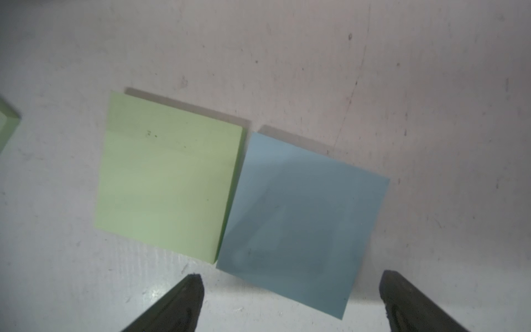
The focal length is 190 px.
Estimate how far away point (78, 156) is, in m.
0.109
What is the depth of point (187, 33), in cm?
10.0
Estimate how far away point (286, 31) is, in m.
0.097
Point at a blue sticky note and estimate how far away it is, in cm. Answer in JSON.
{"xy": [307, 202], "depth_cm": 9.8}
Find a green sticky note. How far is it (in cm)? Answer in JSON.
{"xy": [166, 187], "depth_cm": 10.4}
